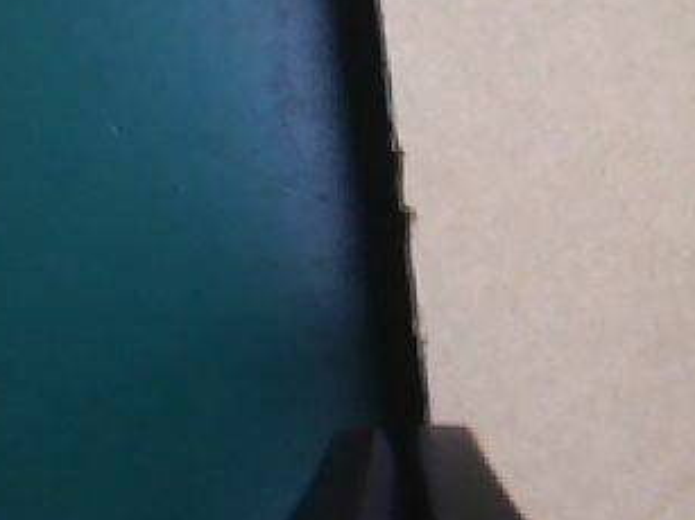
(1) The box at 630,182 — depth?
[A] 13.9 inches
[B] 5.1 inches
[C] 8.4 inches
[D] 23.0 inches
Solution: [C]
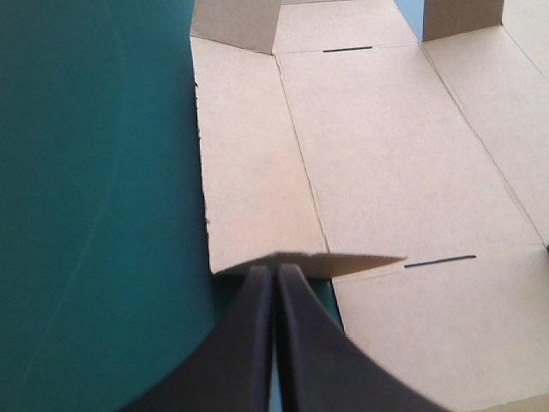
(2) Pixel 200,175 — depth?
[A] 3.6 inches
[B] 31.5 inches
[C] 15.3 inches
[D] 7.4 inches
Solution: [C]
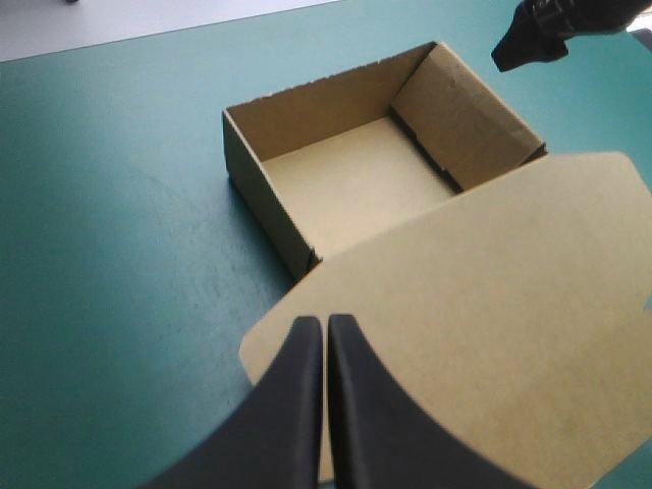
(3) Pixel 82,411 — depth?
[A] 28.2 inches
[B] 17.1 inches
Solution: [B]
